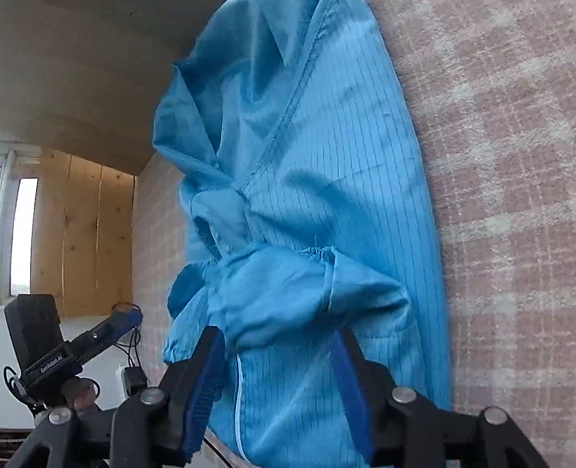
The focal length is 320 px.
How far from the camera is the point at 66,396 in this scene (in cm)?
20.8

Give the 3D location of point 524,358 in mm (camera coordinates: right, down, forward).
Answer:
(168, 84, 167)

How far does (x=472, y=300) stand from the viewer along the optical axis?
208 millimetres

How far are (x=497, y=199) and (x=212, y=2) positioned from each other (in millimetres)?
411

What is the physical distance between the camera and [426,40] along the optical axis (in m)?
0.24

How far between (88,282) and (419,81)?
2.642ft

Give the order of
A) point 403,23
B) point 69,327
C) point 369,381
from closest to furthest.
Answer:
point 369,381 → point 403,23 → point 69,327

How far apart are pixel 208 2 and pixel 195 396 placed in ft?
1.50

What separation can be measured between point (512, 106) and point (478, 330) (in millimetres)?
172

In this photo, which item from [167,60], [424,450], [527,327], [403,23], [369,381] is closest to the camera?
[424,450]

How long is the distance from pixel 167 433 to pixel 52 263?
81.9 centimetres

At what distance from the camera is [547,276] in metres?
0.16

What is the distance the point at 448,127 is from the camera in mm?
231

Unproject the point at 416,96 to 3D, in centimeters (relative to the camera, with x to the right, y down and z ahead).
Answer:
(11.7, -12.5, 25.5)

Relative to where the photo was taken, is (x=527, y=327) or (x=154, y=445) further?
(x=527, y=327)

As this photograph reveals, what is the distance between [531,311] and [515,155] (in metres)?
0.11

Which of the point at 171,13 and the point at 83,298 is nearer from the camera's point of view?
the point at 171,13

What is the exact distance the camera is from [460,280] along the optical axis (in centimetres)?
21.9

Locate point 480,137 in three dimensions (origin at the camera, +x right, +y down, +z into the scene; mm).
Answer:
(150, -77, 209)

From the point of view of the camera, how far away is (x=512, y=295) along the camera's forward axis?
0.601 feet

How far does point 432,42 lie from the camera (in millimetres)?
238

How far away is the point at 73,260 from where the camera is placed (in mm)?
684

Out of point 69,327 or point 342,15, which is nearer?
point 342,15
